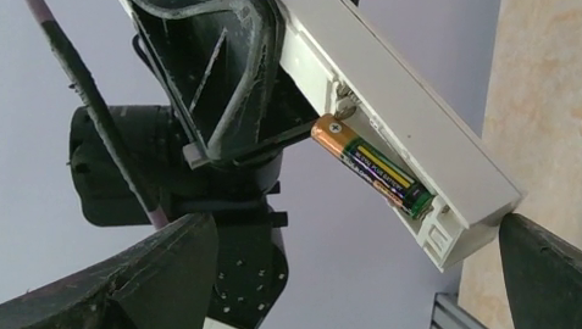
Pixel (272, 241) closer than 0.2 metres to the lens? no
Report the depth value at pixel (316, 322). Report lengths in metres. 0.751 metres
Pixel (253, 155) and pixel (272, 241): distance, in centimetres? 10.2 centimetres
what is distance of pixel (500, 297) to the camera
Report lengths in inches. 23.9 inches
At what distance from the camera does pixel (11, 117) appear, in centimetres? 67.5 centimetres
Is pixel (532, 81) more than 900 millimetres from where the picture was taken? no
